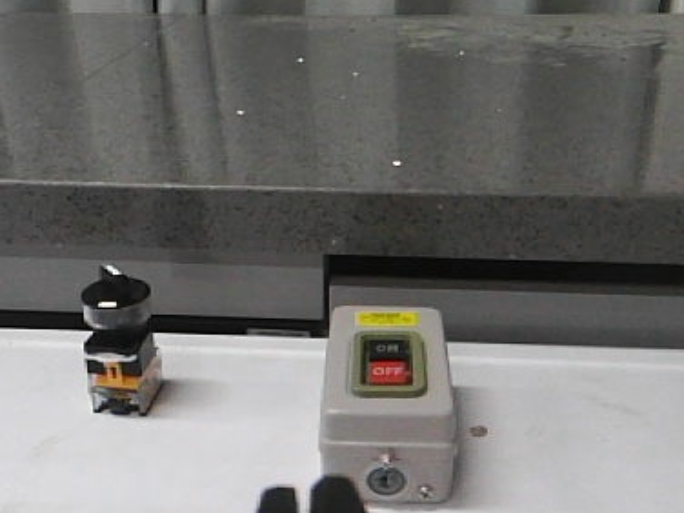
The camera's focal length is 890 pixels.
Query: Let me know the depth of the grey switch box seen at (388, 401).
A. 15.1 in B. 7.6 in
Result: A.
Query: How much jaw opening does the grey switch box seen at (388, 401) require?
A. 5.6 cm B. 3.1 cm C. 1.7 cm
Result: A.
